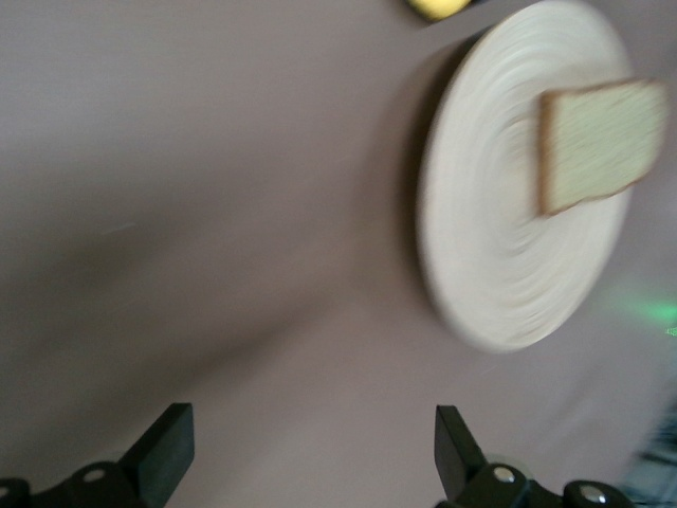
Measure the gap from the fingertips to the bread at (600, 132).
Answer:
381mm.
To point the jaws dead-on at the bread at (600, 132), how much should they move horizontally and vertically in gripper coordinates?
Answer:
Right: 254mm, then up: 161mm.
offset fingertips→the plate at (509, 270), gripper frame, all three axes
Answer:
Right: 167mm, then up: 32mm, then forward: 224mm.
